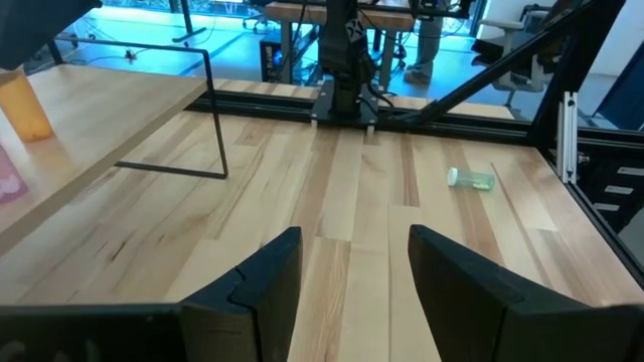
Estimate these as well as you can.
Calculate the gripper-frame translation, excluding approach, that aligns the gripper with the small orange bottle at <21, 106>. [mm] Spell it out. Two hundred forty-five millimetres to the left and twenty-seven millimetres up.
Quick one: fingertip distance to the white cap at <453, 174>? [mm] Spell it out. Four hundred twenty-three millimetres.
What distance along the pointing axis separates the jaws from the small orange bottle at <21, 106>? [mm] Spell it out. One hundred fifty-seven millimetres.
